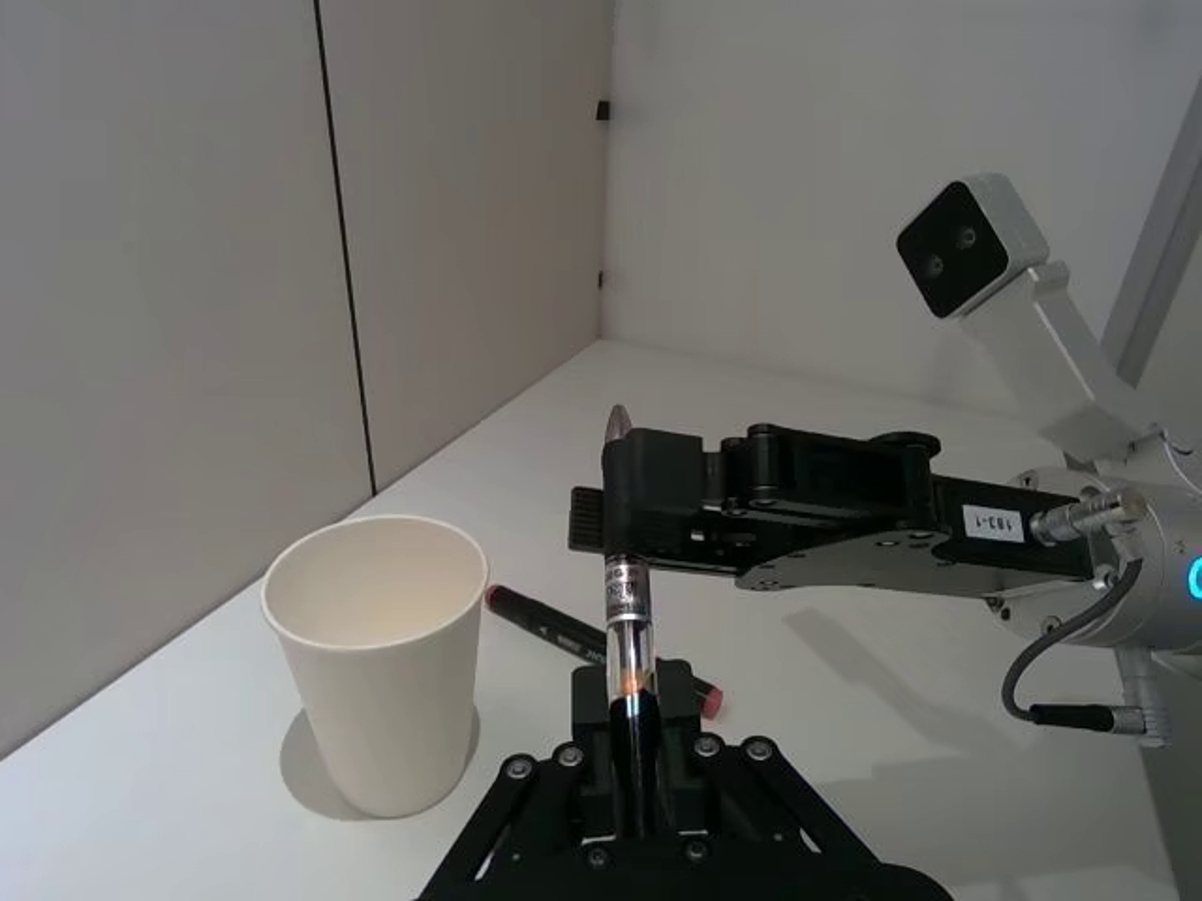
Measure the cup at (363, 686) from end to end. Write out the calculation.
True size ≈ 12.9 cm
Edge pixels: (351, 803), (382, 516)
Size in pixels = √((382 − 351)² + (803 − 516)²) = 289 px
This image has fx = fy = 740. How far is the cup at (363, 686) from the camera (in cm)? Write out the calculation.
Depth = focal length × true size / size in pixels = 740 × 12.9 / 289 = 33.0 cm
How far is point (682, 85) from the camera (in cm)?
74.2
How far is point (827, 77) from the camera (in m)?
0.695
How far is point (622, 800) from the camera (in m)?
0.150
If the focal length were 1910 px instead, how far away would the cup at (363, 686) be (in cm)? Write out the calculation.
Depth = focal length × true size / size in pixels = 1910 × 12.9 / 289 = 85.3 cm
